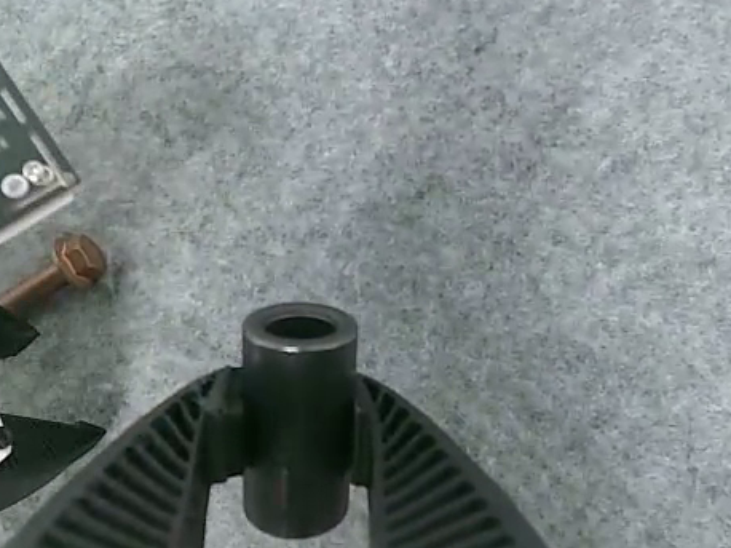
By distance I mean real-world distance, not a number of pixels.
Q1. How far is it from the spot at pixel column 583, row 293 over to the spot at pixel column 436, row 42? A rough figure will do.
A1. Estimated: 4 in.

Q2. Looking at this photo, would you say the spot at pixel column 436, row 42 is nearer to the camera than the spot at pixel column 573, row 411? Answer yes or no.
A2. no

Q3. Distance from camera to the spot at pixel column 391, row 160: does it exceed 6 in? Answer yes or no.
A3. yes

